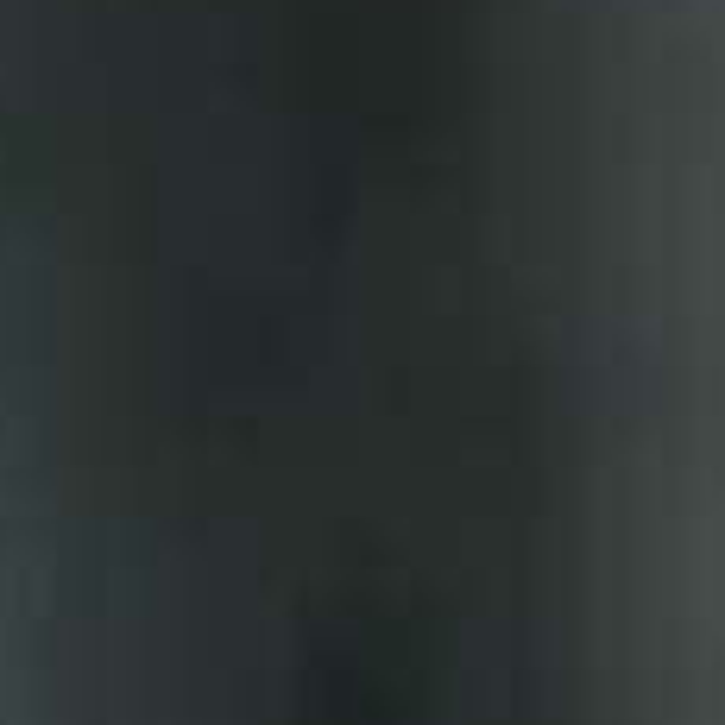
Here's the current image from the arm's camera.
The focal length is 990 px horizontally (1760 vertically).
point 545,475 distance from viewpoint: 0.133 metres
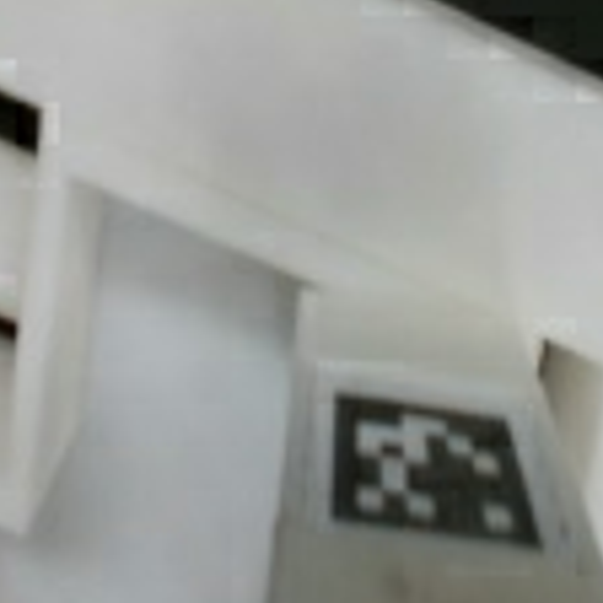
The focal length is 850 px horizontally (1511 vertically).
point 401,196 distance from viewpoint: 0.115 metres
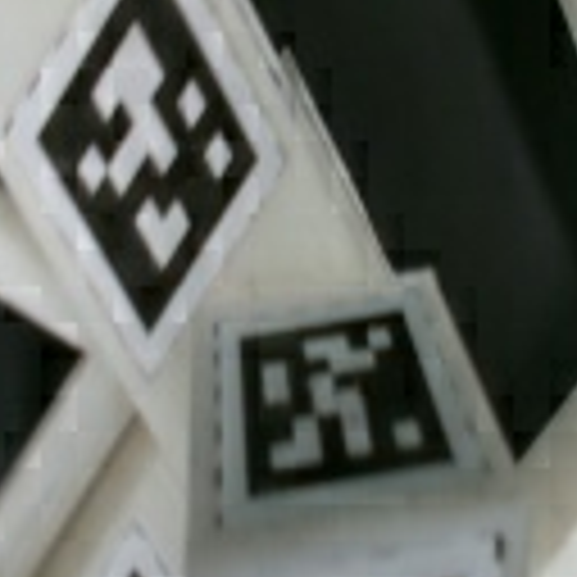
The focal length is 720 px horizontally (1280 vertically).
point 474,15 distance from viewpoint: 0.190 metres
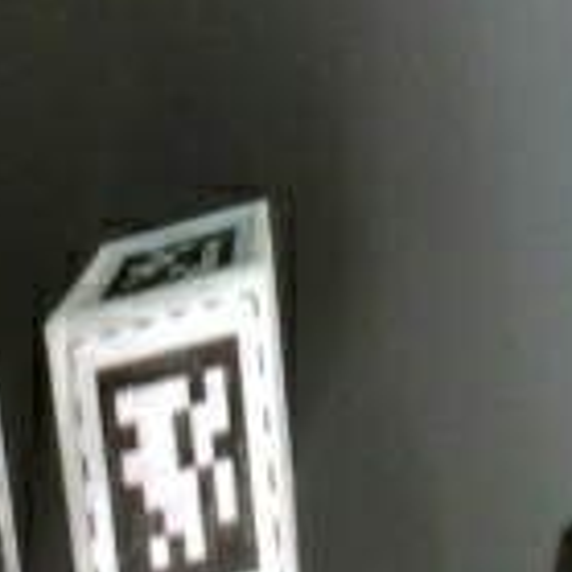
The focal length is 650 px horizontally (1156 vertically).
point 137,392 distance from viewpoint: 0.089 metres
